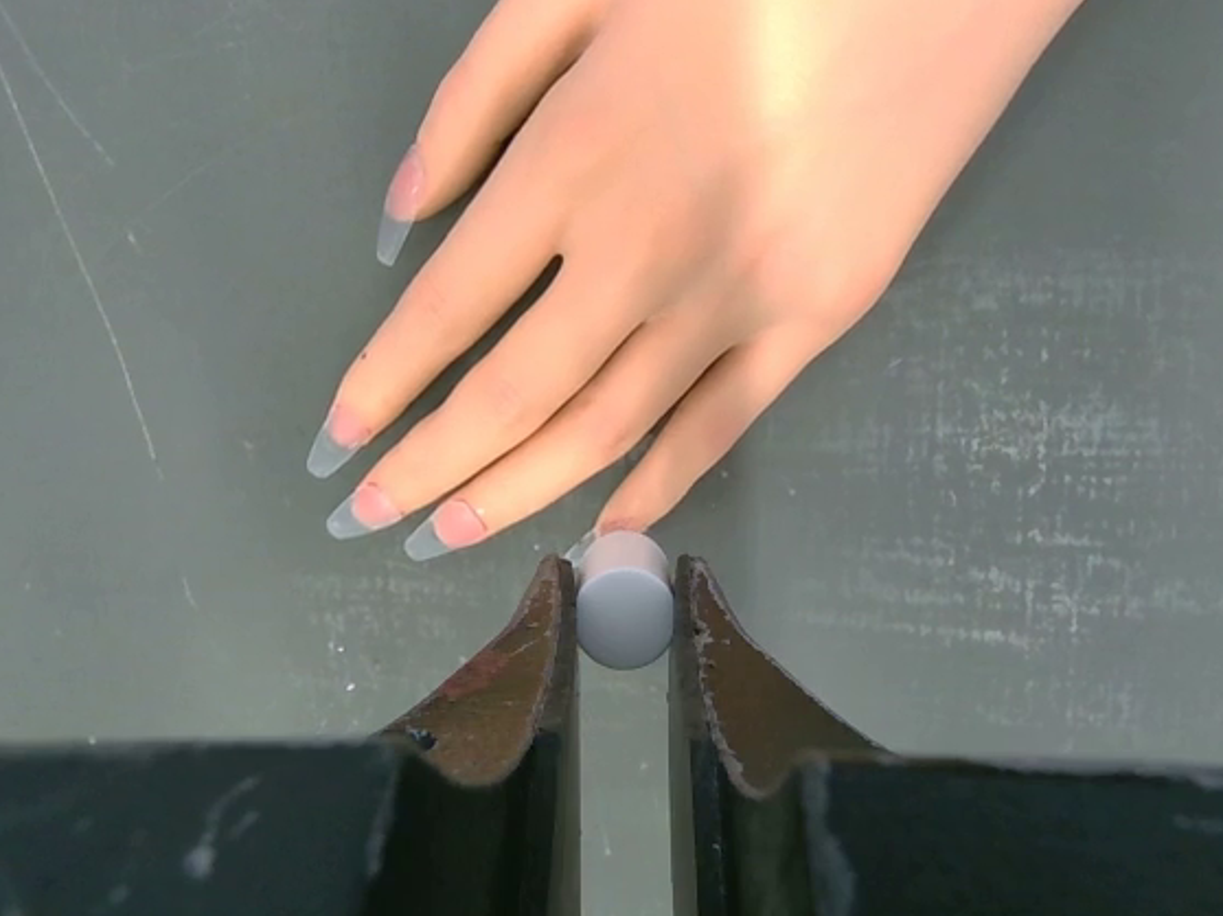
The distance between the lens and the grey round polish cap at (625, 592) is 13 cm.
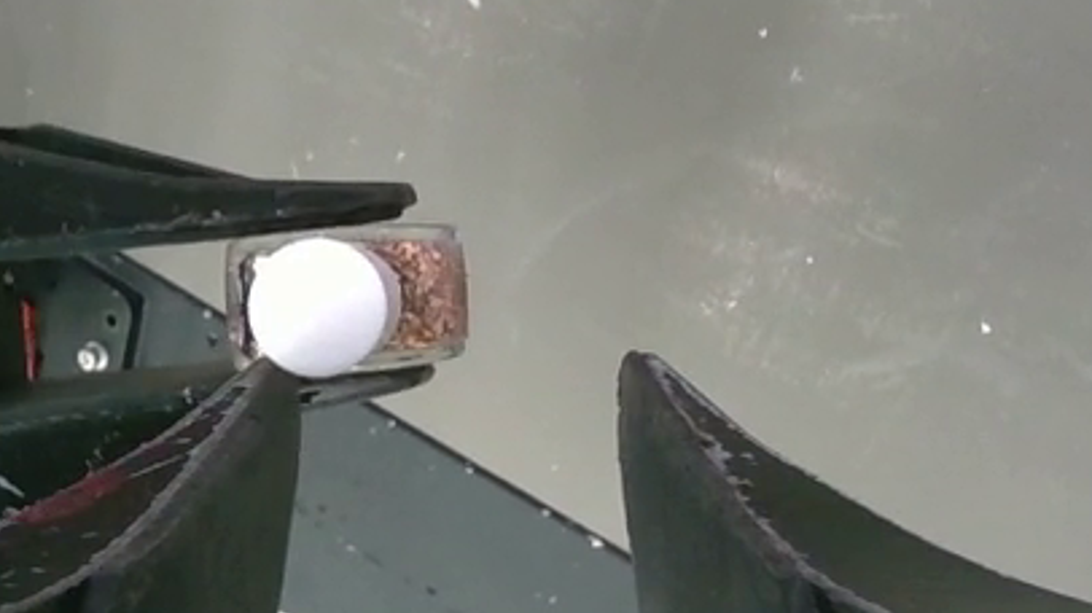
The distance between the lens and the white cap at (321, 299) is 14 cm.
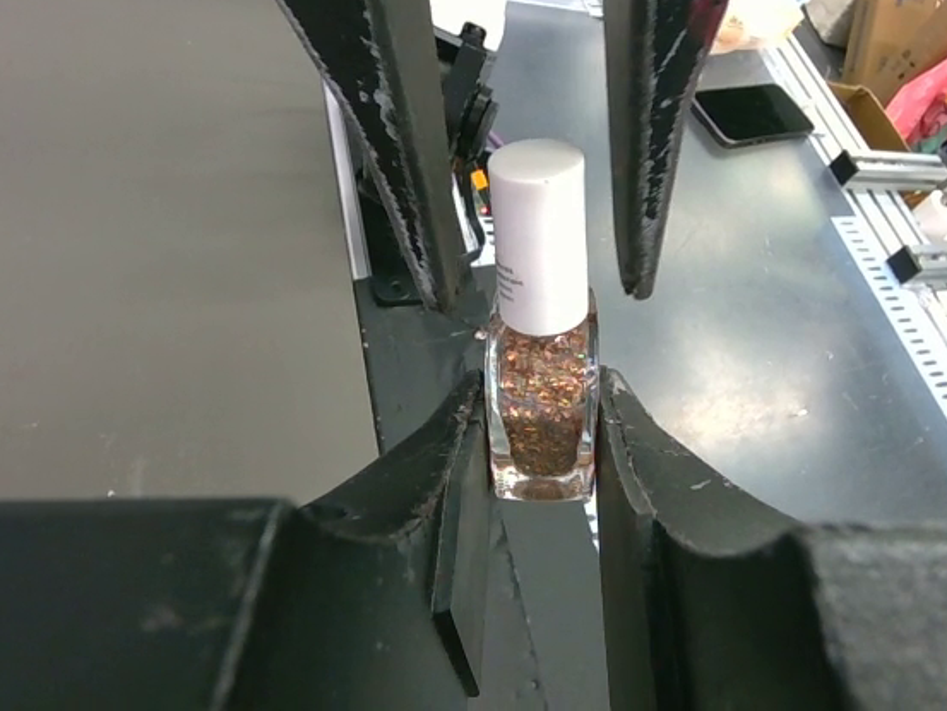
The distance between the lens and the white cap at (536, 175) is 10 cm.
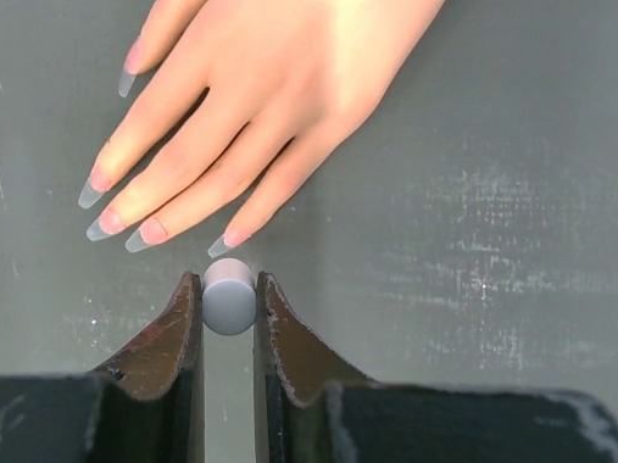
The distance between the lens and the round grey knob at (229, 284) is 13 cm.
